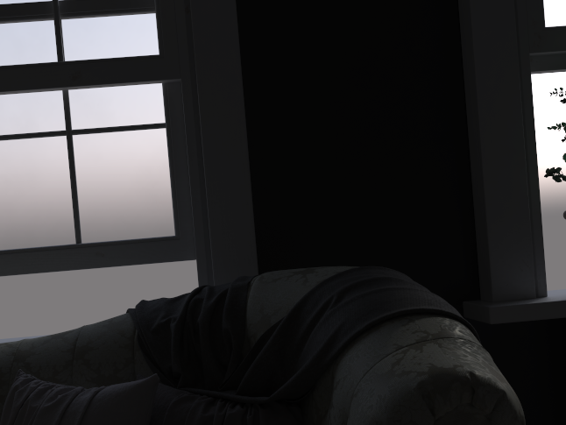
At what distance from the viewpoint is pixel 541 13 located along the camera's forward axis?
10.7 ft

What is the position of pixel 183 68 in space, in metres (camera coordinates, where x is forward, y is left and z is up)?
(3.10, 0.39, 0.57)

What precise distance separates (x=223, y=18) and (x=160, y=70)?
319mm

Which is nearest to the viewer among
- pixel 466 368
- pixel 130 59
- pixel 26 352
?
pixel 466 368

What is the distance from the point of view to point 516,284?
10.4 ft

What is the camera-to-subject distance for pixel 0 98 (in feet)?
10.1

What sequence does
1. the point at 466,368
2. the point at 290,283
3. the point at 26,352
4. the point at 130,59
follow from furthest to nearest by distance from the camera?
1. the point at 130,59
2. the point at 26,352
3. the point at 290,283
4. the point at 466,368

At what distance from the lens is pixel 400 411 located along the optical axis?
5.10 feet

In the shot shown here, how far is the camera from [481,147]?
318cm

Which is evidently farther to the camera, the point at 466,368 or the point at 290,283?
the point at 290,283

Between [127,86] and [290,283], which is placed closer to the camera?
[290,283]

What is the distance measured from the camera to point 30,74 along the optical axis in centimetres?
303

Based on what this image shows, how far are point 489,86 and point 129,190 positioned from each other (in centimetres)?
150

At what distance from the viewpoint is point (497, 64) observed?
320cm

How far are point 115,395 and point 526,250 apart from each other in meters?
1.83

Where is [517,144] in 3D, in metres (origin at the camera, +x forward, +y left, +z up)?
(3.20, -0.94, 0.27)

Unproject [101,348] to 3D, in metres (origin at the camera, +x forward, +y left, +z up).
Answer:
(2.49, 0.59, -0.44)

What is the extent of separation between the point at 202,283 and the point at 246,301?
663mm

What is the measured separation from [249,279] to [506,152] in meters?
1.28

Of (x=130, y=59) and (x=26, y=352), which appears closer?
(x=26, y=352)

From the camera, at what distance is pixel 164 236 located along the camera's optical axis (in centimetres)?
314

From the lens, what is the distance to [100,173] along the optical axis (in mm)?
3121

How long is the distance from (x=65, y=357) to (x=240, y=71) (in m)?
1.31
